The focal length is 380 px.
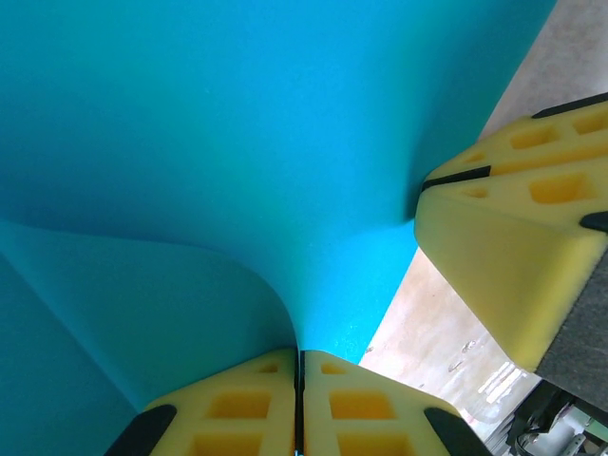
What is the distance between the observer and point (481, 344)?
17.6cm

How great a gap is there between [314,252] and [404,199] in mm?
28

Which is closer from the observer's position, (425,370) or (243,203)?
(243,203)

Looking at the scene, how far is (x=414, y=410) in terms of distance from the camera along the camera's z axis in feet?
0.204

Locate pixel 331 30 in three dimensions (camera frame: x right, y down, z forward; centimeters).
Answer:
(0.6, -3.4, 6.3)

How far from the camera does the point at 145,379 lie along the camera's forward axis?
7.0cm

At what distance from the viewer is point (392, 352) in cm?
12.6

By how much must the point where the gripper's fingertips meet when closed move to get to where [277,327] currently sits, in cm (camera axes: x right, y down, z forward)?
(-0.5, -1.2, -0.8)

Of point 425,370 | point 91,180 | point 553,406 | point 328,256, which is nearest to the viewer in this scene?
point 91,180

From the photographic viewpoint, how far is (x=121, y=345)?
2.54 inches

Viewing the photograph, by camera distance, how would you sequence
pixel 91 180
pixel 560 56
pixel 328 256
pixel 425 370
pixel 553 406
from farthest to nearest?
pixel 553 406 → pixel 425 370 → pixel 560 56 → pixel 328 256 → pixel 91 180

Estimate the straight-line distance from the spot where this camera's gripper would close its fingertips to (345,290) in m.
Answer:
0.022

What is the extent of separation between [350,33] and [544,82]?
0.270ft

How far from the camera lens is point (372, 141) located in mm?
80

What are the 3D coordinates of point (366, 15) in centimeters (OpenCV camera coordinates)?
(1.2, -3.8, 6.6)

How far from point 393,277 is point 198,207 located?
0.064 m

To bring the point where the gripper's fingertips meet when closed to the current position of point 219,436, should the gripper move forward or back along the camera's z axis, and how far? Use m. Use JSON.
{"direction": "back", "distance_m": 0.036}

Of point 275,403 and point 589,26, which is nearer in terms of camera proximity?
point 275,403

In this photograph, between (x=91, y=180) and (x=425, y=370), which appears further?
(x=425, y=370)

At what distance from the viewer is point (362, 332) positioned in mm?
109

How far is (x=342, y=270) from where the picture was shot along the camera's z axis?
91 mm

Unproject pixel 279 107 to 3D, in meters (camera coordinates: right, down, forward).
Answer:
(-0.003, -0.021, 0.064)

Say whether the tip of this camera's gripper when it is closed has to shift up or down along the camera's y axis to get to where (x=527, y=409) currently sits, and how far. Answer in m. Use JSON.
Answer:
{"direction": "down", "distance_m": 0.110}

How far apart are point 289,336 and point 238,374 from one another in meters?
0.018

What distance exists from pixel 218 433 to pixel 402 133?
70 mm

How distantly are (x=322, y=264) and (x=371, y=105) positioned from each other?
0.118 ft

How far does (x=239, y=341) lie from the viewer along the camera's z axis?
80 millimetres
